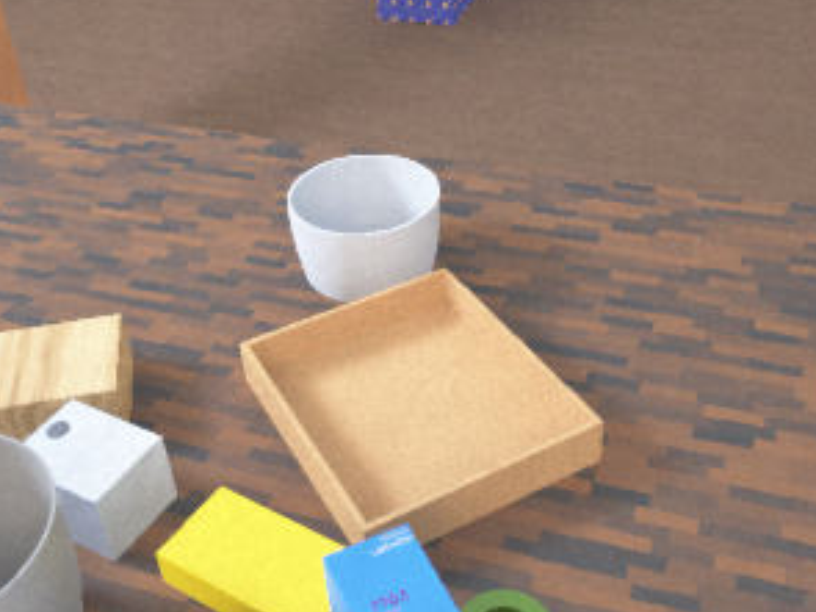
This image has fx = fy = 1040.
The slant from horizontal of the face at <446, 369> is 0 deg.
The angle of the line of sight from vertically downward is 52 deg.
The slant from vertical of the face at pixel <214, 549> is 90 deg.
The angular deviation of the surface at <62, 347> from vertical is 90 deg.
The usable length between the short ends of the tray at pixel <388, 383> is 20 cm.
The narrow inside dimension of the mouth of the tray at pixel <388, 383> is 17 cm.
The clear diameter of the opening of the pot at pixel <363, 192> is 12 cm.
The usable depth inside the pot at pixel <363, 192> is 7 cm.
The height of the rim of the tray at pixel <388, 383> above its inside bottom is 3 cm.
